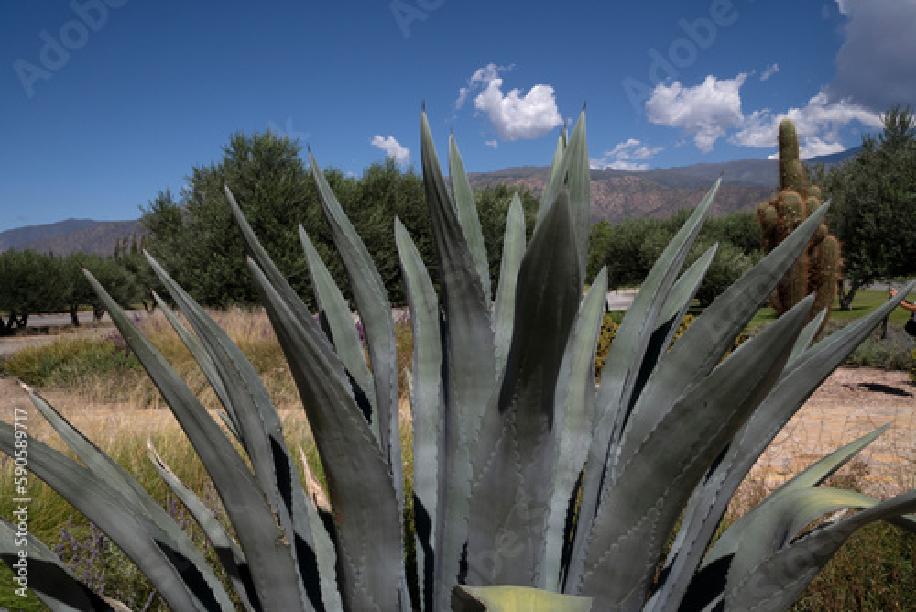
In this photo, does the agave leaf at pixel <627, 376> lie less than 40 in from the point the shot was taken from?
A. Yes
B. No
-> B.
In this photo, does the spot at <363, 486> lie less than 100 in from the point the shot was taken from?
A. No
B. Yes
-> B.
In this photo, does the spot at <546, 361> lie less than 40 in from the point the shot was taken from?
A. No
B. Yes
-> A.
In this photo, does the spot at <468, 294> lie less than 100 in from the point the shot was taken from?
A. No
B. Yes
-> B.
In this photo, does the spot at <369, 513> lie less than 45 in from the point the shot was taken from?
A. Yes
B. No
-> B.
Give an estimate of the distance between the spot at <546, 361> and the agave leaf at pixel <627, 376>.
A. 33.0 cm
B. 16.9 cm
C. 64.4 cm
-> A.
